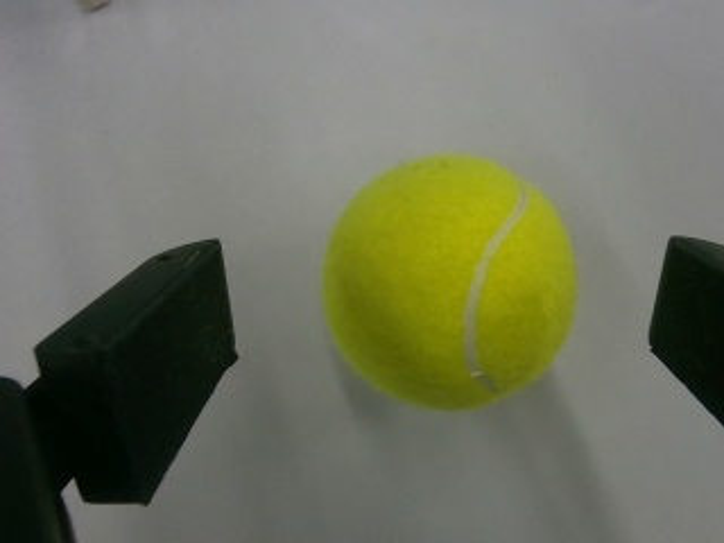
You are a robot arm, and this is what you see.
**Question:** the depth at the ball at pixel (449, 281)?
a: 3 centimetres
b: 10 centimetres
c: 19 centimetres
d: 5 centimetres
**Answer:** b

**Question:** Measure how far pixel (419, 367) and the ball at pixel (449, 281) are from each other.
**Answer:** 2 centimetres.

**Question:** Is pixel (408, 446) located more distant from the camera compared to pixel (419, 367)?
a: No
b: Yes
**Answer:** b

